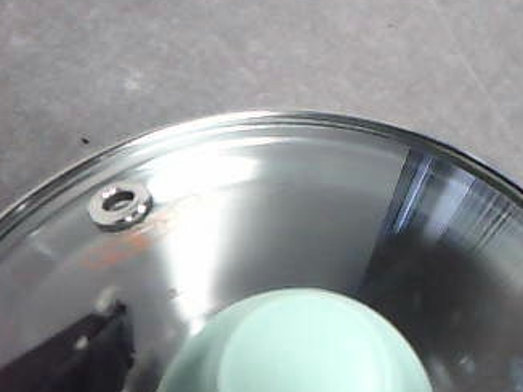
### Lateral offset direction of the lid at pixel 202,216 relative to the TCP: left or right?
That's left.

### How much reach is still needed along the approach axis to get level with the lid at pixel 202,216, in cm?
About 4.2 centimeters.

